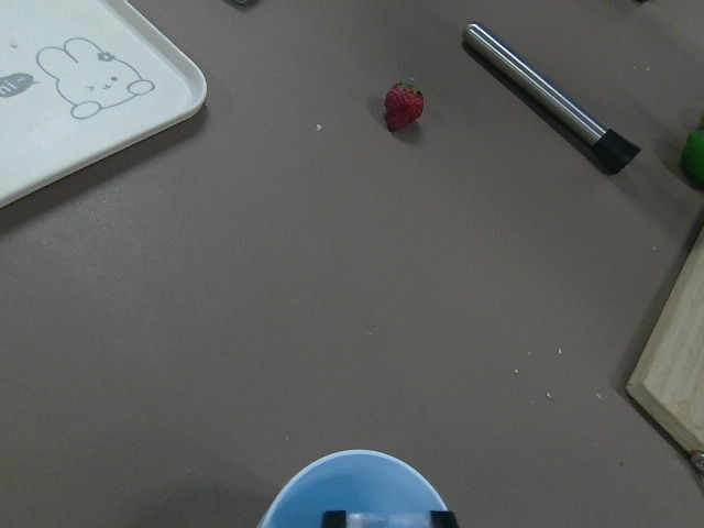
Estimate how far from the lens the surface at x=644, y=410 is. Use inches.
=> 14 inches
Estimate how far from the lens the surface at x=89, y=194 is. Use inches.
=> 12 inches
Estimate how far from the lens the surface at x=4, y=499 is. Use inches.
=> 8 inches
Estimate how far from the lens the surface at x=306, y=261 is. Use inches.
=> 13 inches
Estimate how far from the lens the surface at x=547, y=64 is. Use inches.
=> 22 inches
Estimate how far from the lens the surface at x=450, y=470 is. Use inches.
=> 11 inches
